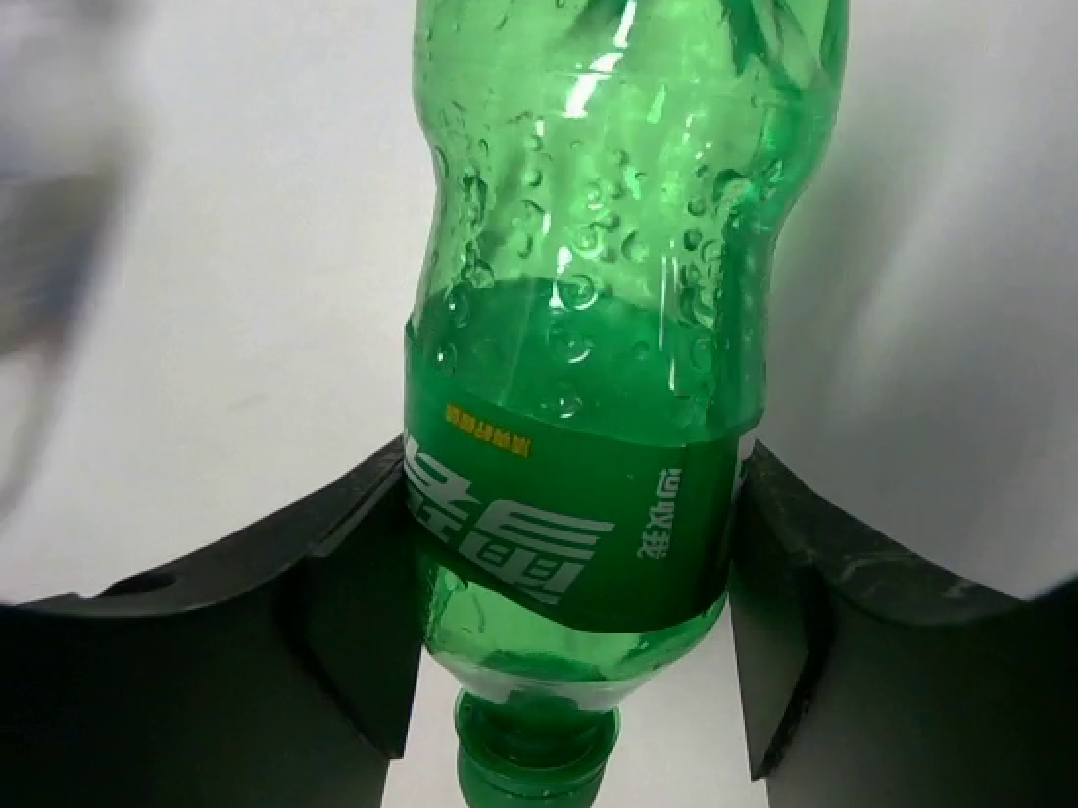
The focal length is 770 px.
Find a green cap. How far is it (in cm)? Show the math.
Location: (502, 791)
Endpoints: (460, 756), (602, 771)
Span in pixels = √((602 - 460)² + (771 - 756)²) = 143 px
True span ≈ 2.7 cm
Distance = focal length · true span / span in pixels = 770 · 2.7 / 143 = 14.5 cm
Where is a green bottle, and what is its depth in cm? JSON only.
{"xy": [630, 75], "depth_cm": 9.2}
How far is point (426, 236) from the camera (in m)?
0.24
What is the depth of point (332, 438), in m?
0.25
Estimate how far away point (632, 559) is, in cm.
10.7
